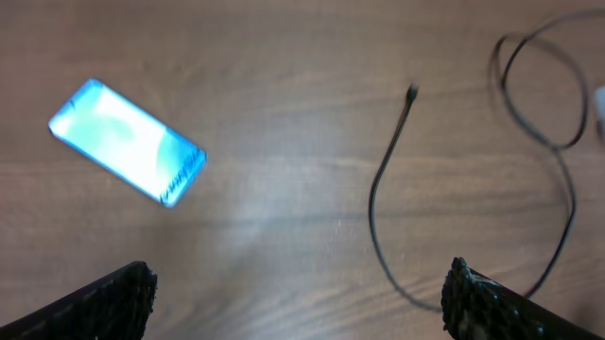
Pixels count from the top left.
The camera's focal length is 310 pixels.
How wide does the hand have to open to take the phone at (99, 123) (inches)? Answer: 3.0 in
